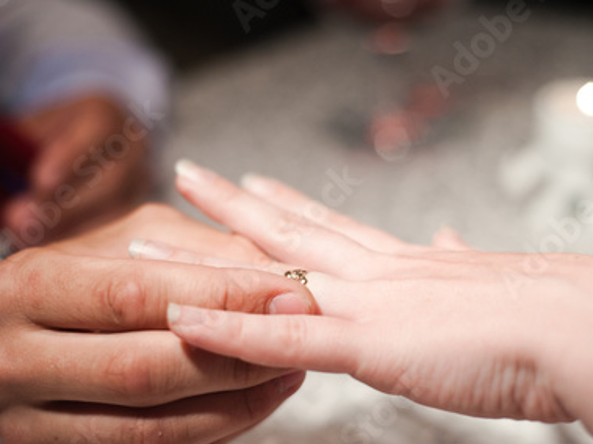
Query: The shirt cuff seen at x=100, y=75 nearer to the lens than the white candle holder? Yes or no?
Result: No
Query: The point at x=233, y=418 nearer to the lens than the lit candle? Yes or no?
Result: Yes
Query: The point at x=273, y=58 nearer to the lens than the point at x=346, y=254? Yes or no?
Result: No
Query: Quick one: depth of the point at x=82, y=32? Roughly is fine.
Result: 62 centimeters
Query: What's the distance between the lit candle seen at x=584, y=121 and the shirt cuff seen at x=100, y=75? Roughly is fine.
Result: 28 centimeters
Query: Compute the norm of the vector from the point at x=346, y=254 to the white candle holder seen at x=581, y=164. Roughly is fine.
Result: 19 centimeters
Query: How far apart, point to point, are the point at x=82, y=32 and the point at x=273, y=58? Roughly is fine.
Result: 14 centimeters
